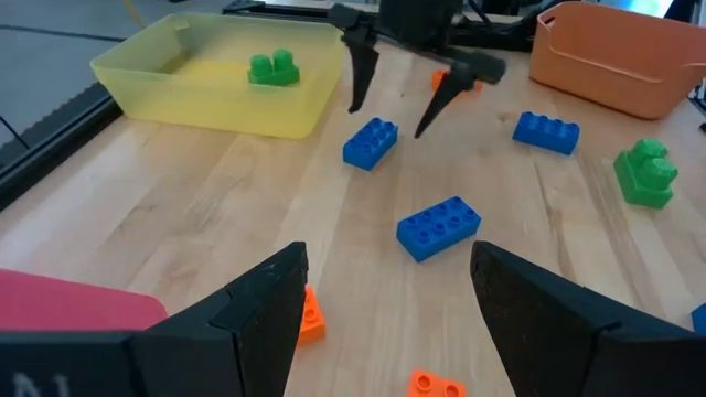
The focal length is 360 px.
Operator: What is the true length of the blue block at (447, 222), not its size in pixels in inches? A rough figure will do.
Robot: Around 3 inches, longest side.
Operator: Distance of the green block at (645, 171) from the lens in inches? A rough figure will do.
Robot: Close to 13 inches.
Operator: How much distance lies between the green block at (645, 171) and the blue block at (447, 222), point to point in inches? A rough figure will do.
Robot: 8 inches or so.
